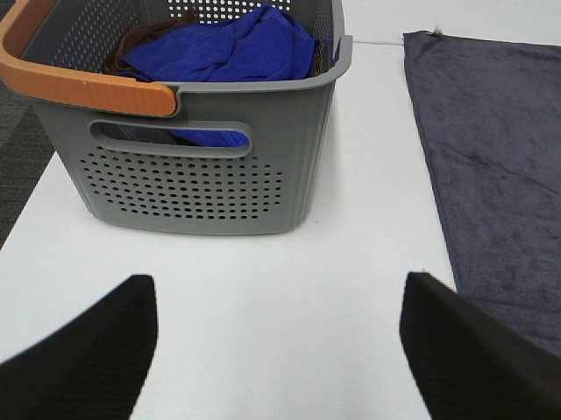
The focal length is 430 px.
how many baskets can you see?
there's one basket.
Checking: how far is the crumpled blue cloth at pixel (232,49) from my camera right now?
21.3 in.
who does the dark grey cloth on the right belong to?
can't tell from the photo
Tell me how much more distant point (507,80) is than point (102,42).
Around 5.5 in, I think.
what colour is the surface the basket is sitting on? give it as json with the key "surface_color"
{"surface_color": "white"}
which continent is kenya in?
africa
I'm trying to figure out if point (391,165) or point (363,316) is closer to the camera. Which?
The closer one is point (363,316).
